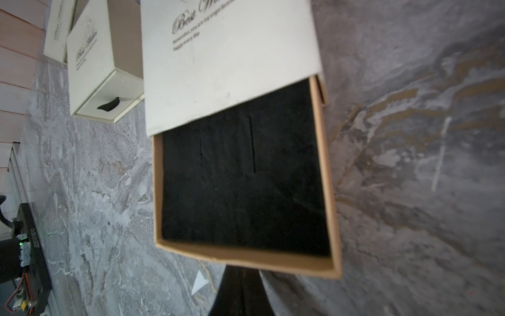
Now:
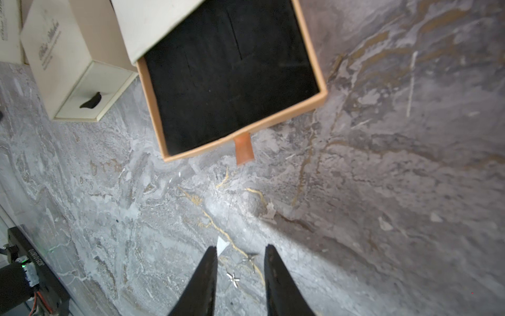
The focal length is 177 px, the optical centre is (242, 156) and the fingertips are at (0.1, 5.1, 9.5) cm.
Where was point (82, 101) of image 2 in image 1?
[100, 103]
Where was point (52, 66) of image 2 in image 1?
[83, 68]
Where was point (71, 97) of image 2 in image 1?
[92, 98]
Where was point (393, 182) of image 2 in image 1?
[408, 267]
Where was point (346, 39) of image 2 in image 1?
[366, 89]
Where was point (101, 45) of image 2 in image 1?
[127, 56]
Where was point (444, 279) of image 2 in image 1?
out of view
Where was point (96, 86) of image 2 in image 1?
[116, 92]
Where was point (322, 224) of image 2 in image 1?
[313, 293]
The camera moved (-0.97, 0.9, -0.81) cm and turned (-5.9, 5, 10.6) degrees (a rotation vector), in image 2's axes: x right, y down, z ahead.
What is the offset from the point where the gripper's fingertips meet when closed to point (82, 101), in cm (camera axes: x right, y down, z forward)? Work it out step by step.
Same point in image 1: (100, 103)
Lens distortion: small, but non-square pixels can throw off triangulation
Depth ≈ 14.8 cm
Right of the camera ≈ -13.4 cm
Down from the camera ≈ -4.3 cm
Offset = (right, down, depth) − fingertips = (-13.4, -4.3, 14.8) − (0.1, 5.1, 9.5) = (-13.5, -9.4, 5.3) cm
Between the fingers? no
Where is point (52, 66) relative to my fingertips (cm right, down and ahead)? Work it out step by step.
Same point in image 1: (83, 68)
Lens distortion: small
With the camera's turn undone = (83, 68) rotated by (5.9, -5, -10.6) degrees = (25, 72)
Parallax in x = 25 − 52 = -27 px
Pixels from centre = 25 − 242 = -217 px
Depth = (focal length × move right − pixels from centre × move ahead) / parallax = (177 × (-0.97) − (-217) × (-0.81)) / (-27) = (-171.69 − 175.77) / (-27) = -347.46 / (-27) = 12.9 cm
Right of the camera ≈ -13.9 cm
Down from the camera ≈ -6.1 cm
Offset = (right, down, depth) − fingertips = (-13.9, -6.1, 12.9) − (0.1, 5.1, 9.5) = (-14.0, -11.2, 3.4) cm
Between the fingers? no
